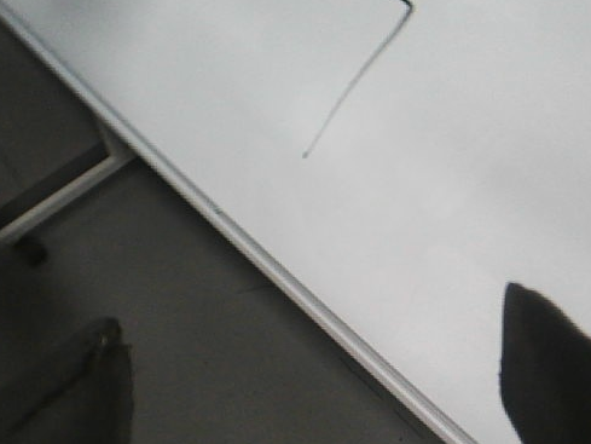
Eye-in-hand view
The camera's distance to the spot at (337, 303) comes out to 18.2 inches.
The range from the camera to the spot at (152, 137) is 22.1 inches.
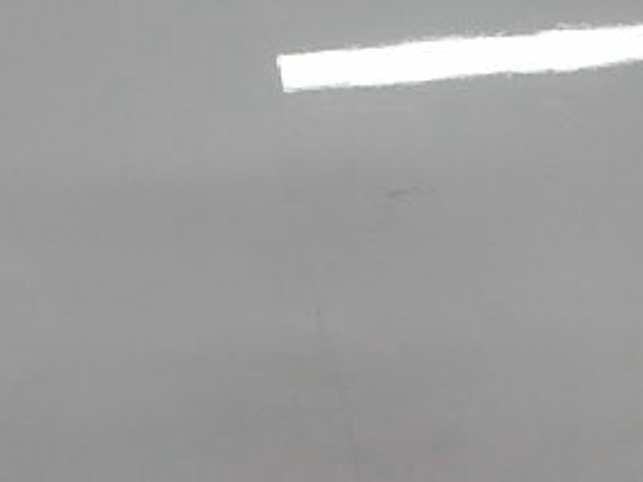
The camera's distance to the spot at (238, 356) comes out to 13.5 inches.
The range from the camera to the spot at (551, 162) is 13.1 inches.
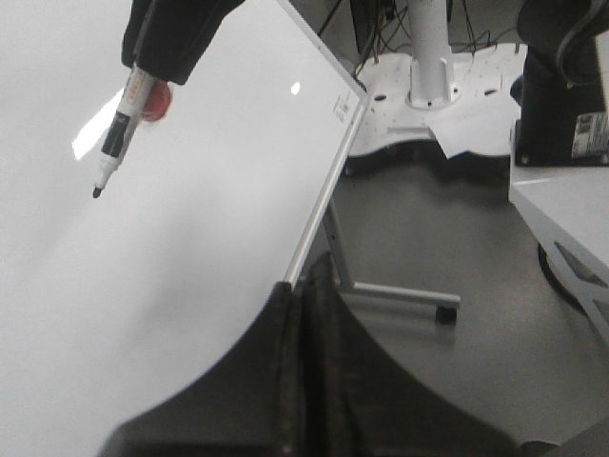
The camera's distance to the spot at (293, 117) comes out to 24.9 inches.
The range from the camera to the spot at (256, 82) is 23.6 inches.
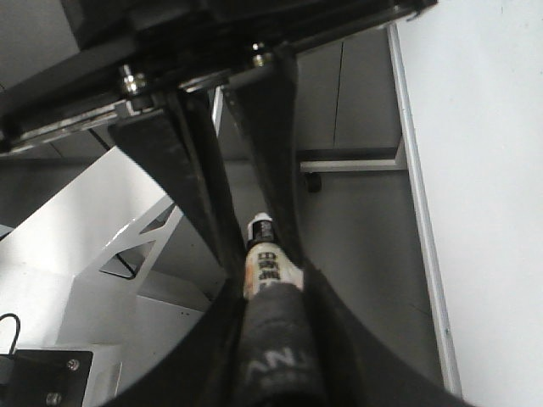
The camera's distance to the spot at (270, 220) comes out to 6.9 inches.
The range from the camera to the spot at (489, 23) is 17.5 inches.
